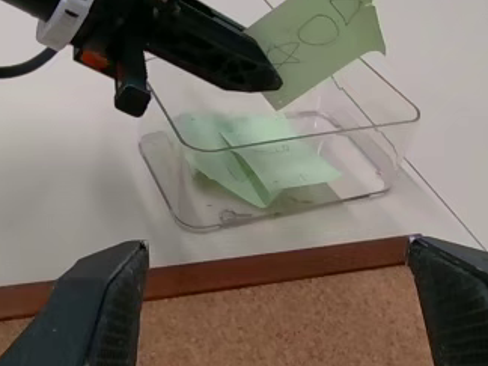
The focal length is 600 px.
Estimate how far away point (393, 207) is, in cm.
35.9
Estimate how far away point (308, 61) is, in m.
0.292
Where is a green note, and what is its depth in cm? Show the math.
Location: (326, 24)
Opposite edges: (268, 58), (371, 3)
Span in pixels = √((371 − 268)² + (58 − 3)²) = 117 px
True span ≈ 5.5 cm
Depth = focal length × true span / span in pixels = 600 × 5.5 / 117 = 28.2 cm
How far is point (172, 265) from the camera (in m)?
0.288
